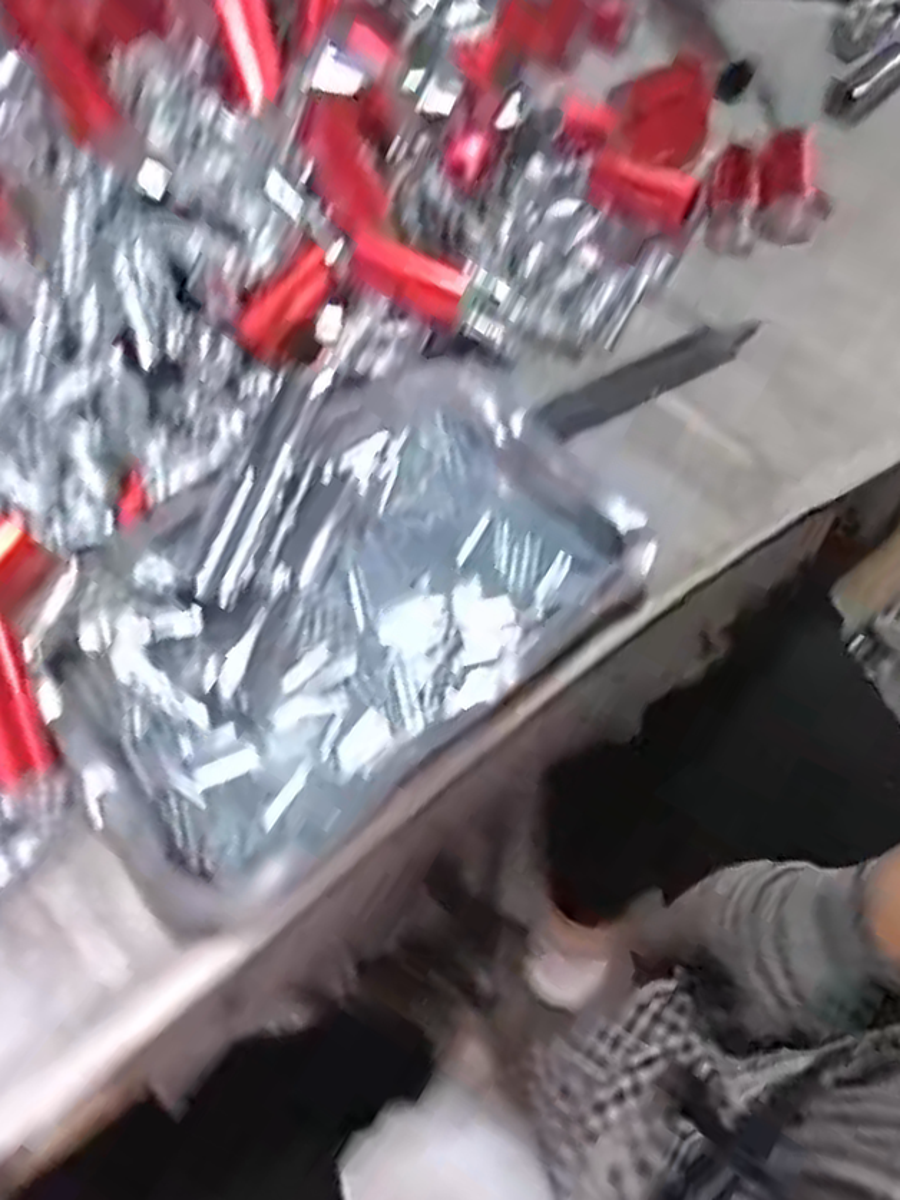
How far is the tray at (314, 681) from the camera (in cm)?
43.0
